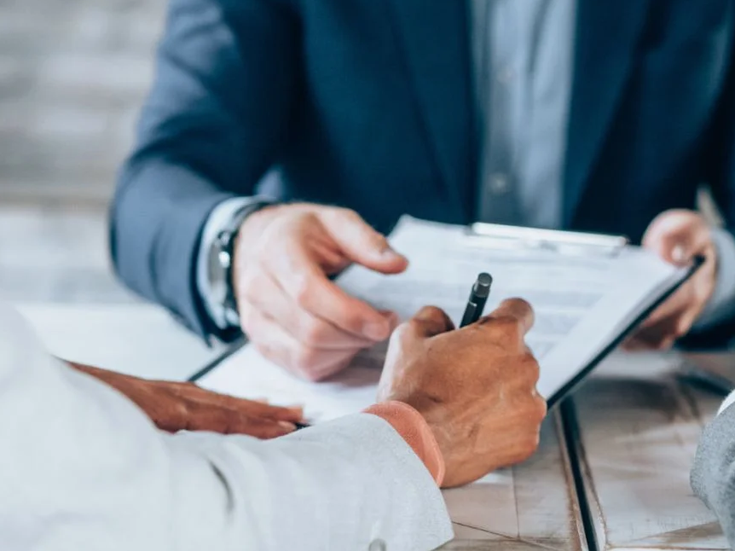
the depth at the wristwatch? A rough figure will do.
1.05 metres
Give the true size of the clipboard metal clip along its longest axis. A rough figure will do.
0.10 metres
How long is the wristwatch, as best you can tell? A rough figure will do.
0.09 metres
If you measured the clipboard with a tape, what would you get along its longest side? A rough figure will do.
0.32 metres
